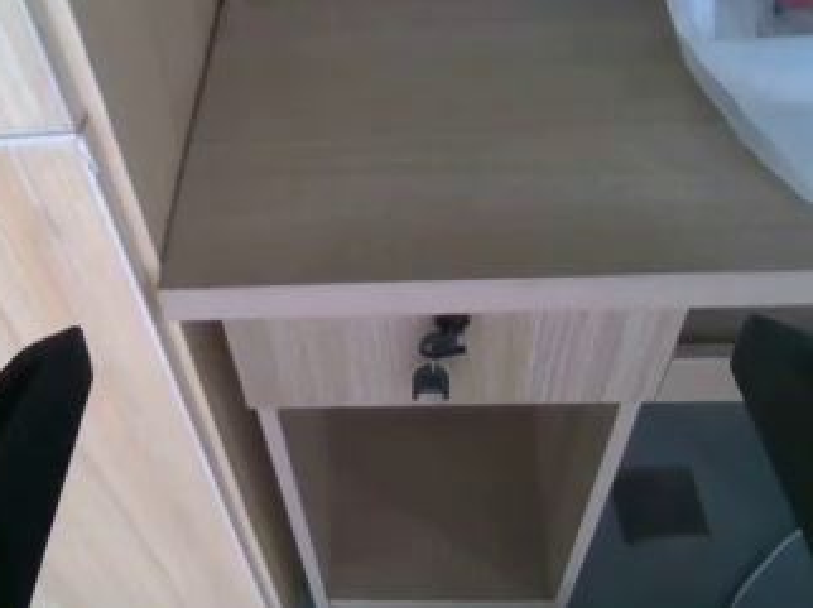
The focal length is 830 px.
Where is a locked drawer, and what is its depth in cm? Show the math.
Position in the image: (541, 356)
Edges: (236, 363), (670, 355)
Apparent span = sqrt((670 - 236)**2 + (363 - 355)**2) = 434 px
Actual span ~ 28.5 cm
Distance = focal length * actual span / apparent span = 830 * 28.5 / 434 = 54.5 cm
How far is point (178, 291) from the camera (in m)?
0.483
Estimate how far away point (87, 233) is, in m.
0.449
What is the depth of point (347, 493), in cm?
103.4
